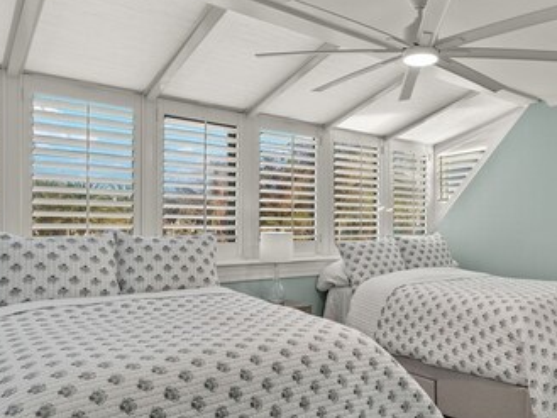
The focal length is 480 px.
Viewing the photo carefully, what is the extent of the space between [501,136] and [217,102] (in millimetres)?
2706

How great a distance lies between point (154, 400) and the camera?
149 cm

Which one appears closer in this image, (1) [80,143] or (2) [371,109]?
(1) [80,143]

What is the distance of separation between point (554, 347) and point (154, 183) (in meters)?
2.92

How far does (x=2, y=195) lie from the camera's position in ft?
10.7

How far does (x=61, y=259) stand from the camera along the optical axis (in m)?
2.88

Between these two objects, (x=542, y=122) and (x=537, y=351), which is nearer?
(x=537, y=351)

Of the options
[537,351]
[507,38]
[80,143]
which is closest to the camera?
[537,351]

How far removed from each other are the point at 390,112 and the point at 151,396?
360 centimetres

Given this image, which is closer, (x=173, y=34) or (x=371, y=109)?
(x=173, y=34)

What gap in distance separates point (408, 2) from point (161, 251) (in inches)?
81.9

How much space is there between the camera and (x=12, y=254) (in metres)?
2.81

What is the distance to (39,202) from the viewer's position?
11.0 ft

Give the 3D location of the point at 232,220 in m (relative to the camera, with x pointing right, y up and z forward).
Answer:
(-0.34, -0.10, 4.11)

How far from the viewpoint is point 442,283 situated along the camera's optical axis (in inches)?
131

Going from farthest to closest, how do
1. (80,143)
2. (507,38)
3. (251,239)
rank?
(251,239) > (80,143) > (507,38)

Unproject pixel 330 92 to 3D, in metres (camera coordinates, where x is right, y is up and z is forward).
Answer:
(0.46, 0.98, 4.03)

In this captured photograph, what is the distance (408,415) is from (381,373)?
21 centimetres

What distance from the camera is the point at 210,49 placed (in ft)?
11.0

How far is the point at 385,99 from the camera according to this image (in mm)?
4159

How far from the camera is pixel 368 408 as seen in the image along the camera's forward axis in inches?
70.6

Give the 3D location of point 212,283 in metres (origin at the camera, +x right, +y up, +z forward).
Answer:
(-0.41, -0.50, 3.28)

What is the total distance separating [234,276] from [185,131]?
1.19 metres
